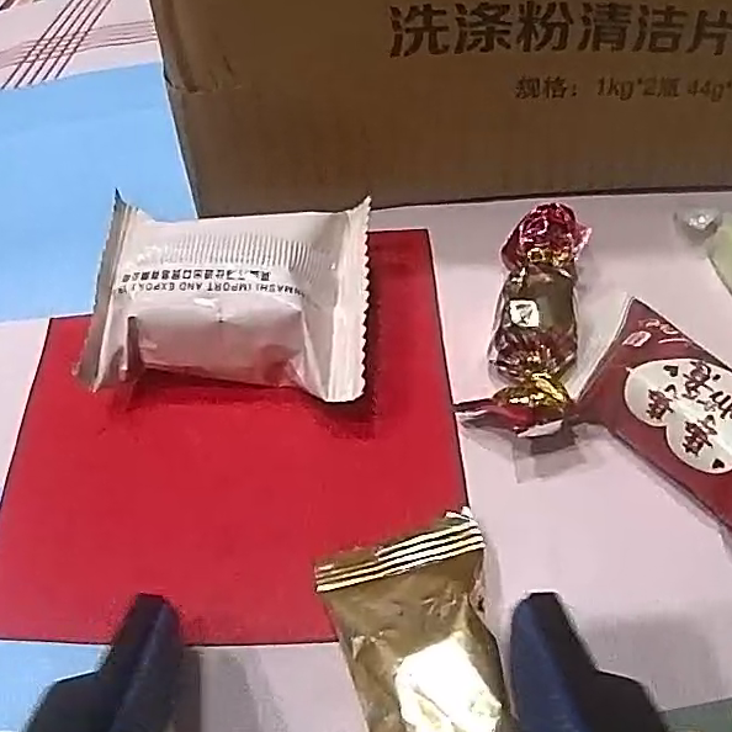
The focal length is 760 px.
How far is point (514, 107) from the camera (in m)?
0.17
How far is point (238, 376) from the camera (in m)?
0.16
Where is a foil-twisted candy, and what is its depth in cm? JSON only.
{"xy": [532, 321], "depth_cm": 14.4}
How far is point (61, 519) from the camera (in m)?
0.14
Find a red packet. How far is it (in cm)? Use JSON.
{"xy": [711, 431], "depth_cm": 12.5}
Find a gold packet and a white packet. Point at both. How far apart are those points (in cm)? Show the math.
Gold packet: pixel (434, 690), depth ~ 11.0 cm
White packet: pixel (231, 314), depth ~ 14.6 cm
Difference across the image ~ 7.1 cm
Depth difference = 14.6 - 11.0 = 3.6 cm
Total distance = sqrt(difference across the image**2 + depth difference**2) = sqrt(7.1**2 + 3.6**2) = 8.0 cm
